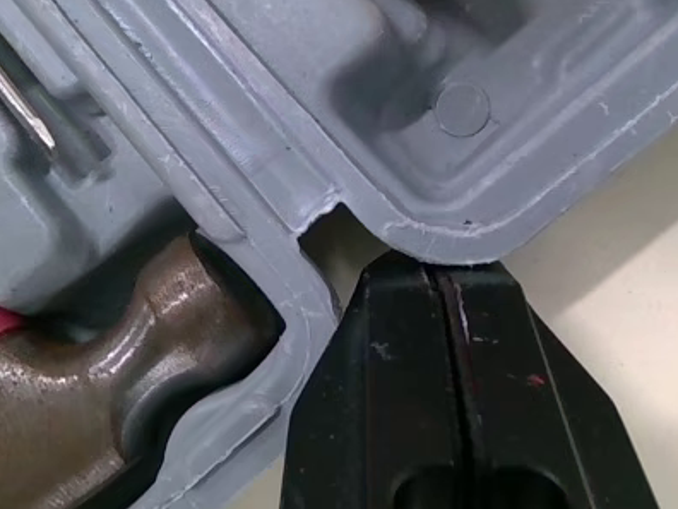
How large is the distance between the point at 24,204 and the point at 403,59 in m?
0.058

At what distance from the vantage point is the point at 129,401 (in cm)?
9.3

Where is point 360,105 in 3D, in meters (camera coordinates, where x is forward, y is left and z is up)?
(0.089, -0.003, 0.020)

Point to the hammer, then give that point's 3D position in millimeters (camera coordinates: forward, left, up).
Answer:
[55,431], at (94, 38, -24)

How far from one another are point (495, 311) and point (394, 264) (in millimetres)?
16

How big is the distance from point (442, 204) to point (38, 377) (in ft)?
0.197

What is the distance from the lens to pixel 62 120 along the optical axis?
96mm

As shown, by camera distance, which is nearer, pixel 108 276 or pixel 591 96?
pixel 591 96

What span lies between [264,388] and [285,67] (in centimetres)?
4.1

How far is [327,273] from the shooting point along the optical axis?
9.9 centimetres

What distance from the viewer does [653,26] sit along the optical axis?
80 mm

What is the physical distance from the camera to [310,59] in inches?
3.42

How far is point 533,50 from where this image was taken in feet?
0.313

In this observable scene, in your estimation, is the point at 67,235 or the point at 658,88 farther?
the point at 67,235

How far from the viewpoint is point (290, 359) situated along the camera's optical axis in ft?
0.281

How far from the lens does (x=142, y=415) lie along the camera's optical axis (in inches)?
3.67

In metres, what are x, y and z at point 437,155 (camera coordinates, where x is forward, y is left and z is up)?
(0.097, -0.014, 0.015)
